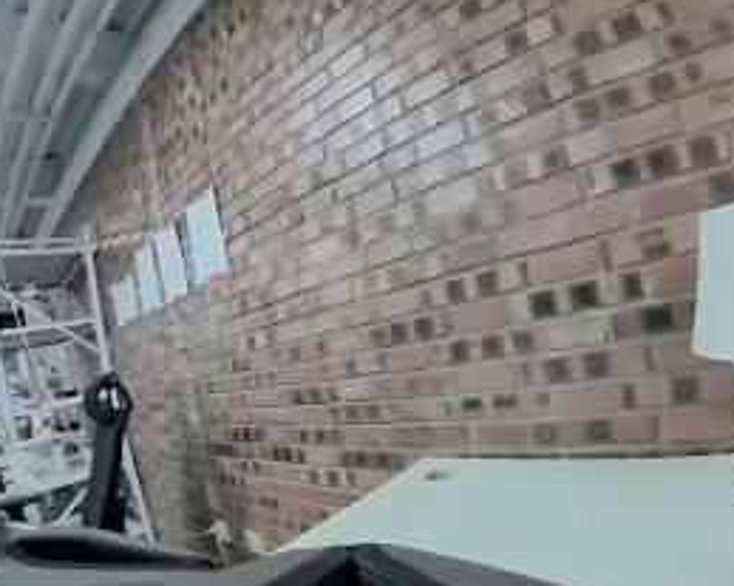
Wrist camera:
Who's farther from the camera here, point (457, 400) or point (60, 329)?
Point (60, 329) is farther.
Is point (378, 120) less than 200 cm from the camera? Yes or no?
yes
Guess how far point (542, 58) is from the lens. Roughly is fine.
Roughly 70 cm from the viewpoint.
I want to know how far point (41, 389) is from the camera. Roughly is fine.
Its depth is about 214 cm.
